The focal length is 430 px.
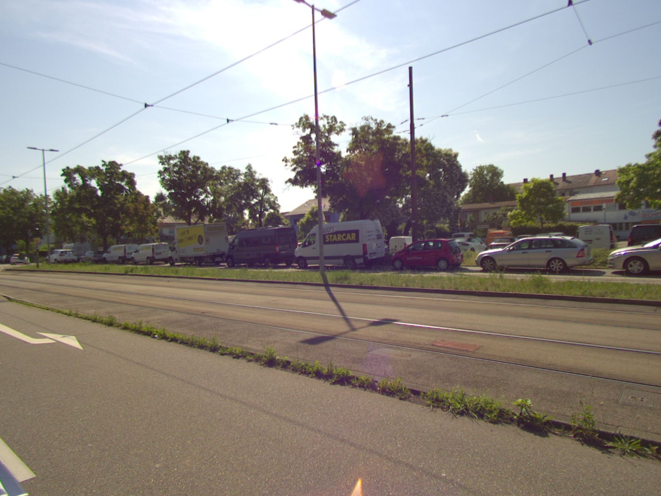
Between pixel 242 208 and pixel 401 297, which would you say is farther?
pixel 242 208

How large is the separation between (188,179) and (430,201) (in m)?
25.7

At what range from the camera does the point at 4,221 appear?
225 ft

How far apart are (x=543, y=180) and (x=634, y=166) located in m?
7.32

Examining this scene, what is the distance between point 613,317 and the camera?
7.67m

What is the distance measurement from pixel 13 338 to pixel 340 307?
643 centimetres

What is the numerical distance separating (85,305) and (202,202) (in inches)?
1073

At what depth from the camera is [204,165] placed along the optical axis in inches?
1435

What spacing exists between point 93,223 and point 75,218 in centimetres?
354

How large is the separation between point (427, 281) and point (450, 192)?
3966 centimetres

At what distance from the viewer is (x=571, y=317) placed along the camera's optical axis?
7.69 m

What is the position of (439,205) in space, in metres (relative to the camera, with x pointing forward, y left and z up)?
(47.63, -12.09, 4.58)

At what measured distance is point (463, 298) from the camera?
34.4 ft

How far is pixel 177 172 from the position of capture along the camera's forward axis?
3879cm

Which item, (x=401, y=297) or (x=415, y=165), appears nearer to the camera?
(x=401, y=297)

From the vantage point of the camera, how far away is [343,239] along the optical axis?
2346 centimetres

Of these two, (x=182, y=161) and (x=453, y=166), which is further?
(x=453, y=166)

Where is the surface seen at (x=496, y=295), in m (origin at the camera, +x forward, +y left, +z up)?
(10.43, -4.05, -1.13)

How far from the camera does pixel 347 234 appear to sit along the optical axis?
23.2m

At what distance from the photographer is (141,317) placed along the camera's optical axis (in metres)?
9.66

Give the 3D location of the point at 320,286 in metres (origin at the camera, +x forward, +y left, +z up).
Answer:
(14.12, 0.35, -1.24)

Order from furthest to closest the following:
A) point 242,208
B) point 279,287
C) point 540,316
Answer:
point 242,208
point 279,287
point 540,316

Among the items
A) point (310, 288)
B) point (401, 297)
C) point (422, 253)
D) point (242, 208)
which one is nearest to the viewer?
point (401, 297)
